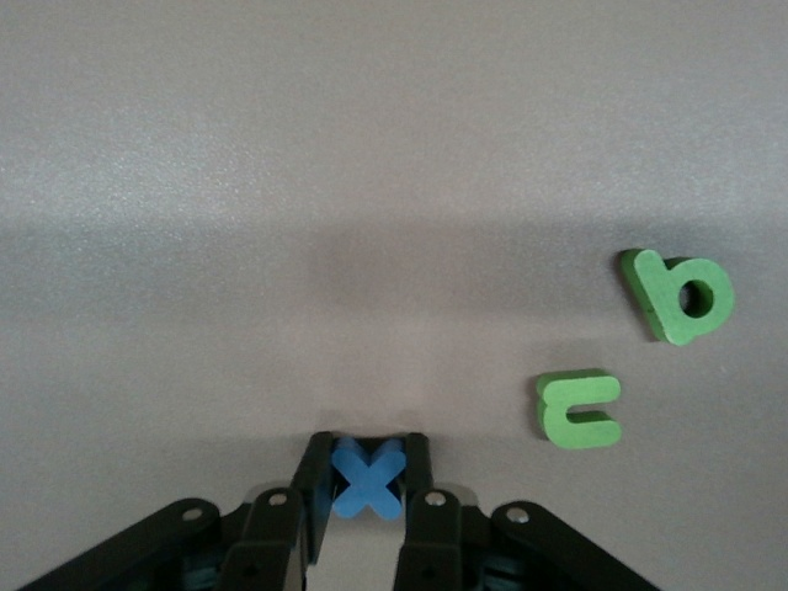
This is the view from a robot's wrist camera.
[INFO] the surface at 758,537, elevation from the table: 0 millimetres.
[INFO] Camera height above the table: 147 millimetres.
